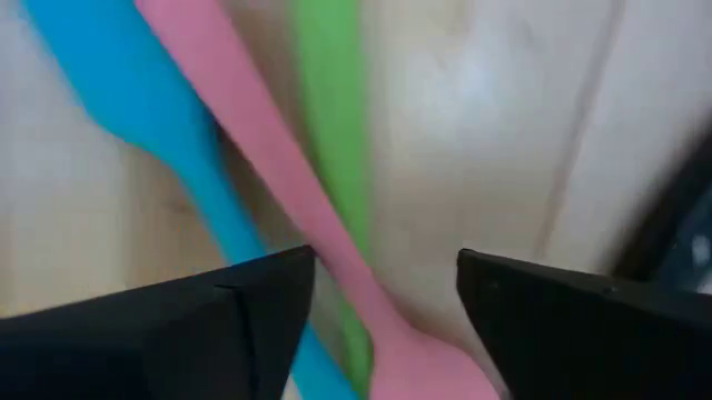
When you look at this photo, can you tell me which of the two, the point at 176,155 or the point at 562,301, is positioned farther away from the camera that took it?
The point at 176,155.
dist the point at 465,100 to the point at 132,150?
0.097 metres.
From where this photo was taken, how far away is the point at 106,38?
0.088 metres.
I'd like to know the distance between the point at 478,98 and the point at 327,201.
0.054 metres.
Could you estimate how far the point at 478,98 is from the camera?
0.105 metres.
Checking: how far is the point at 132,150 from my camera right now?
0.102 metres.
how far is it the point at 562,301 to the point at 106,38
0.117 metres.
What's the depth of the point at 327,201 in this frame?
0.105 metres.
